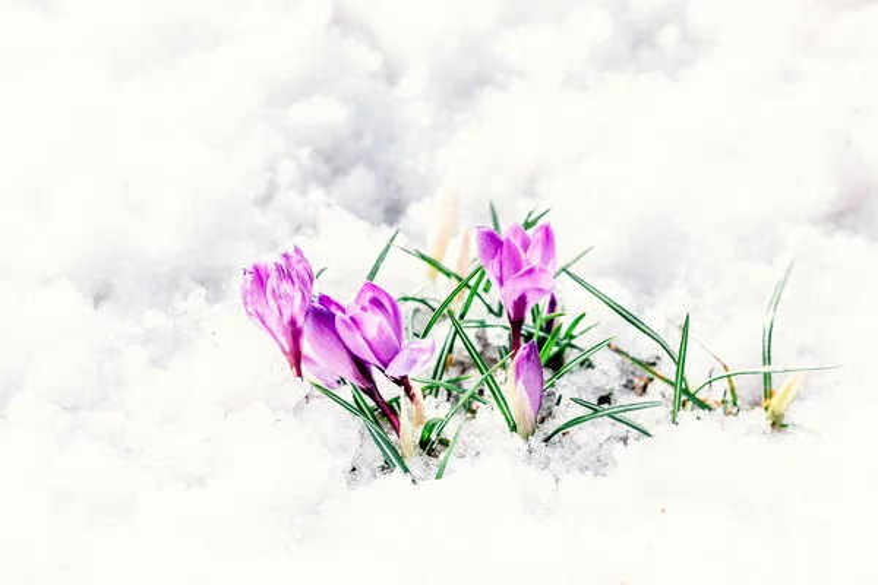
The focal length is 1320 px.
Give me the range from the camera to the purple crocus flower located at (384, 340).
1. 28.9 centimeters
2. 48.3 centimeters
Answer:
2
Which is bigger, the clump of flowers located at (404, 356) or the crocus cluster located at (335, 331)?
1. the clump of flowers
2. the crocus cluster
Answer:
1
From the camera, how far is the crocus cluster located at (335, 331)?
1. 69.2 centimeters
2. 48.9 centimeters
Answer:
2
